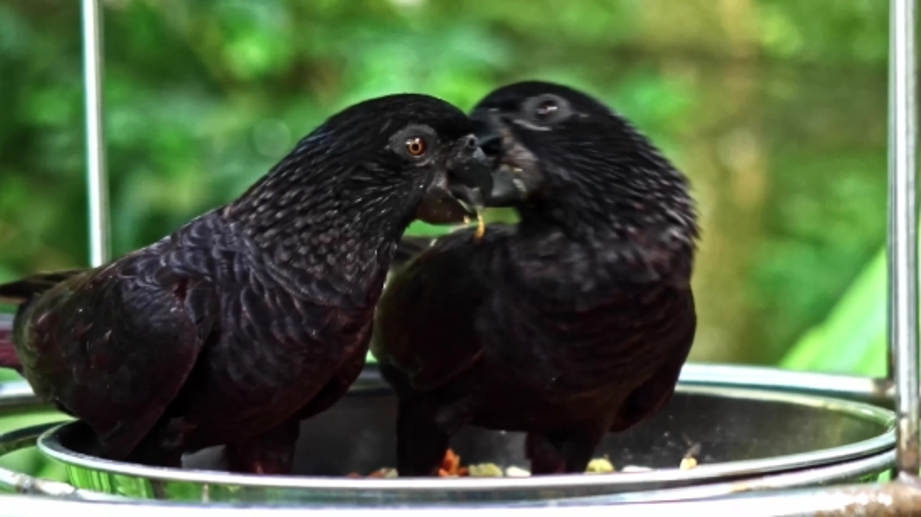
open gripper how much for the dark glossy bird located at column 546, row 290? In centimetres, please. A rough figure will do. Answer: Approx. 12 cm.
